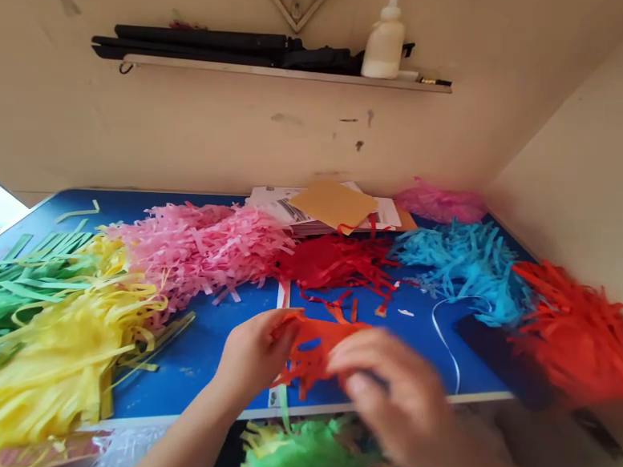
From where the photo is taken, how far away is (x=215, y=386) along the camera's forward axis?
28.8cm

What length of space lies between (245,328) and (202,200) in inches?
24.94

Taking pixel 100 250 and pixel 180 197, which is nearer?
pixel 100 250

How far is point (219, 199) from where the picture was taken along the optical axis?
2.587ft

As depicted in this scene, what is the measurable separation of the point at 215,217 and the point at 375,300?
0.42 m

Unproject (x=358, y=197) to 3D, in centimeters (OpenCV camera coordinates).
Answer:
(12.3, -12.6, 63.9)

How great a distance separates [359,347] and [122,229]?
1.780 ft

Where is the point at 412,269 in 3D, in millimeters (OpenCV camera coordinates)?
(220, 102, 551)

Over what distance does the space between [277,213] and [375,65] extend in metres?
0.41

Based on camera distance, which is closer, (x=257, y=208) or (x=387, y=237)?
(x=257, y=208)

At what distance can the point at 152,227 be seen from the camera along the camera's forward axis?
0.51 meters

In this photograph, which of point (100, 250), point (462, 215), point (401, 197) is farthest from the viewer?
point (401, 197)

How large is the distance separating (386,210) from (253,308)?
0.43 m

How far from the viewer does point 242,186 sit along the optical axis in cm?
72.6

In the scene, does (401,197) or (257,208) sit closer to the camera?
(257,208)

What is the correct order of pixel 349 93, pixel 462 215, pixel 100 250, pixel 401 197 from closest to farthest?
pixel 349 93 < pixel 100 250 < pixel 462 215 < pixel 401 197

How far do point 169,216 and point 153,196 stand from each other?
321 millimetres

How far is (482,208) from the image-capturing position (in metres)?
0.67

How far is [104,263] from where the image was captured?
51.5 cm

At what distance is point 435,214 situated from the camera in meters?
0.67

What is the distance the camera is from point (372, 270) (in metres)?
0.52

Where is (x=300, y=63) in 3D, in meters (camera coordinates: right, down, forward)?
(-0.019, -0.356, 0.364)

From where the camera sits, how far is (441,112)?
510 mm
